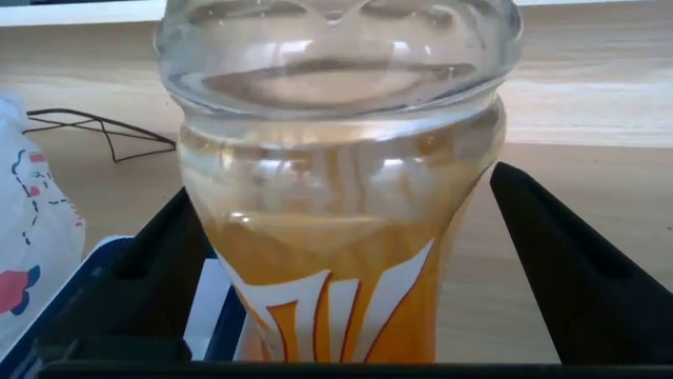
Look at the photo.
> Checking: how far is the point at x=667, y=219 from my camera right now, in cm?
about 25.8 cm
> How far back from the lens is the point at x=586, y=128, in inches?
about 14.7 in
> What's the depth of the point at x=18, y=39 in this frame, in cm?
about 49.8 cm
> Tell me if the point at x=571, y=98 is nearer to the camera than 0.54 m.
yes
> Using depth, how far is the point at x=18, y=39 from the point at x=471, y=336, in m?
about 0.688 m
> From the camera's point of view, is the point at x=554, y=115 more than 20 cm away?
yes
